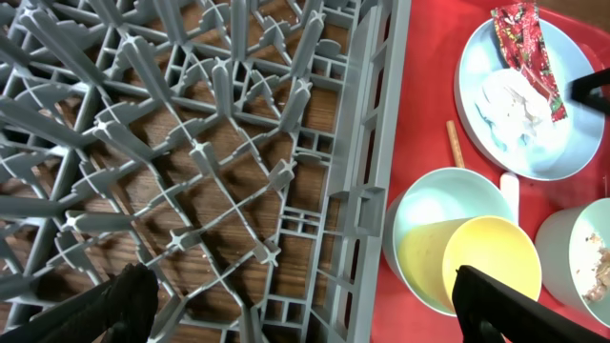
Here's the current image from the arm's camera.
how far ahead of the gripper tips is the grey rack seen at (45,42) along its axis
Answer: 13.1 cm
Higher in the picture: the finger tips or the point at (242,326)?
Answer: the finger tips
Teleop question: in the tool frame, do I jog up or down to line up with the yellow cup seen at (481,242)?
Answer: down
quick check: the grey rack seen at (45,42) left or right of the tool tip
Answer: left
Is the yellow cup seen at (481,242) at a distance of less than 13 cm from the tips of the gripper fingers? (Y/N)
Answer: N
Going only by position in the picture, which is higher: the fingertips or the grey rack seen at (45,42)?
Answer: the grey rack seen at (45,42)
